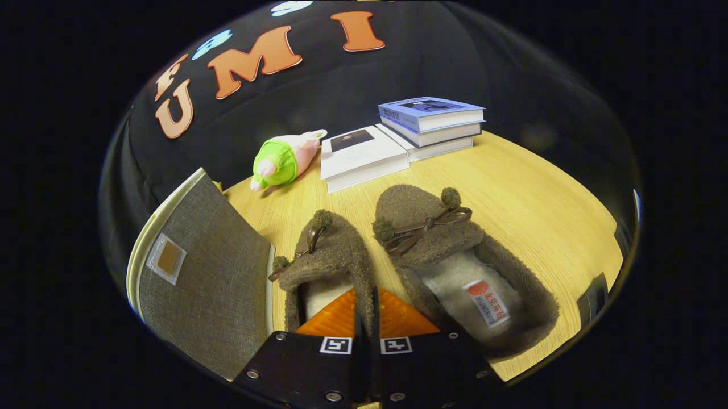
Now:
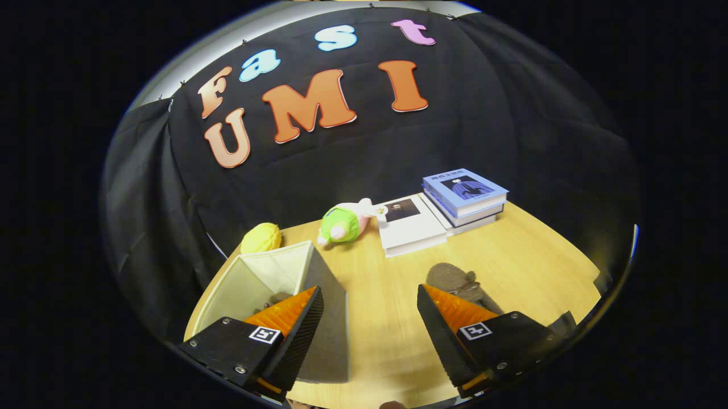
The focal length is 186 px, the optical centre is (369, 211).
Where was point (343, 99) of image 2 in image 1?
[288, 47]
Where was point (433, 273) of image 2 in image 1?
[385, 199]
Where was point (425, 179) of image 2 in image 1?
[381, 106]
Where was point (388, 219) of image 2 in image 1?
[333, 149]
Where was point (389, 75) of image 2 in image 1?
[342, 23]
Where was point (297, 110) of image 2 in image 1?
[239, 65]
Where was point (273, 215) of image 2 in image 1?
[217, 174]
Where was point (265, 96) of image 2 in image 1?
[210, 63]
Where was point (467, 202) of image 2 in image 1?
[430, 113]
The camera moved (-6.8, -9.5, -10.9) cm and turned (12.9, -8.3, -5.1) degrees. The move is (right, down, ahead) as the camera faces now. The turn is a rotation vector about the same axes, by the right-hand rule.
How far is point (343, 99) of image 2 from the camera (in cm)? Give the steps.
In image 1: (288, 47)
Lens distortion: too large to triangulate
Depth by eye ~ 61.7 cm
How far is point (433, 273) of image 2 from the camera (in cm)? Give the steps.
In image 1: (385, 199)
Lens distortion: too large to triangulate
Depth by eye ~ 30.2 cm
